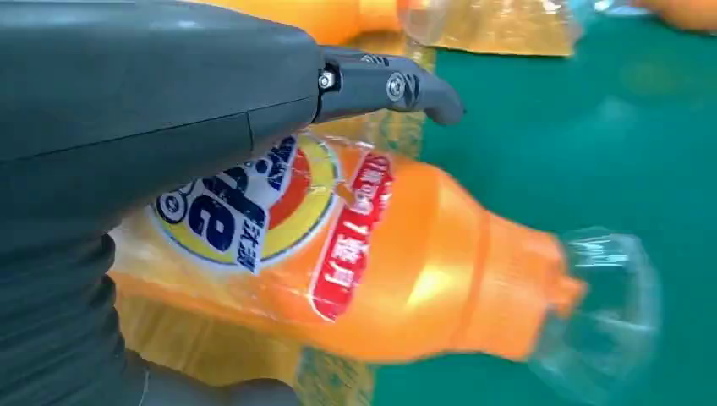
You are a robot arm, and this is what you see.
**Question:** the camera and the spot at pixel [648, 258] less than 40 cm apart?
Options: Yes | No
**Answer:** Yes

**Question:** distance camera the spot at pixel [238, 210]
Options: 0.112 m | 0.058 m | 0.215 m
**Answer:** 0.112 m

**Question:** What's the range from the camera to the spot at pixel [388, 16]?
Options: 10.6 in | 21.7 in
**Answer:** 10.6 in

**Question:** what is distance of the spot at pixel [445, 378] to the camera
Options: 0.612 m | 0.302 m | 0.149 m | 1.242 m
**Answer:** 0.149 m

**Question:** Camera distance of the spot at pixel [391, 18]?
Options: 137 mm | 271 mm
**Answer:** 271 mm

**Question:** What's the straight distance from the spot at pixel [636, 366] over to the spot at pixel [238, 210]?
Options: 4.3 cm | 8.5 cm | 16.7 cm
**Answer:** 16.7 cm

